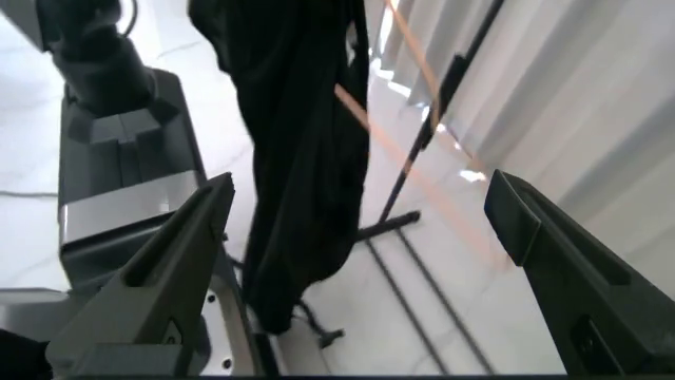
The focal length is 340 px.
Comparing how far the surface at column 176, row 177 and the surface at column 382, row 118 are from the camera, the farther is the surface at column 382, row 118.
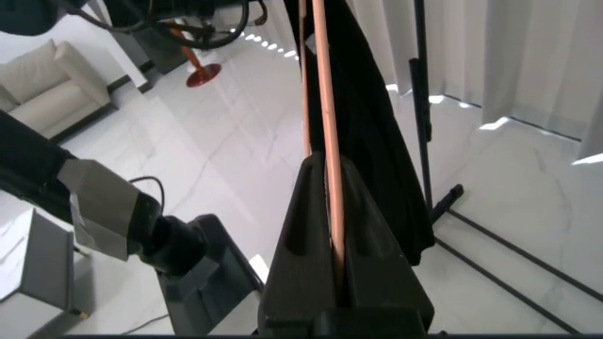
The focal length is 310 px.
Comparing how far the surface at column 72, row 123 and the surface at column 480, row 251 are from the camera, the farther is the surface at column 72, row 123.
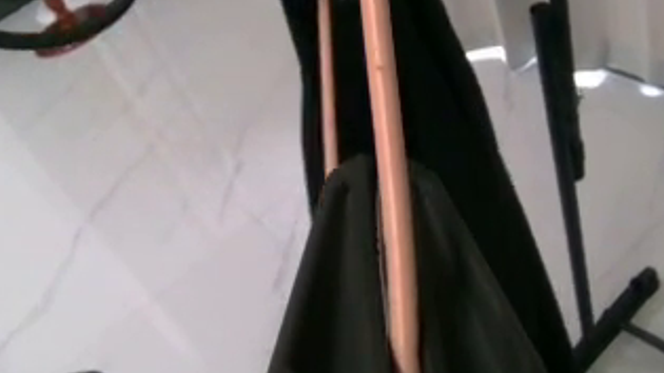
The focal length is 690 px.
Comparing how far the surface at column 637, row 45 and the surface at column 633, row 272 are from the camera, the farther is the surface at column 637, row 45.
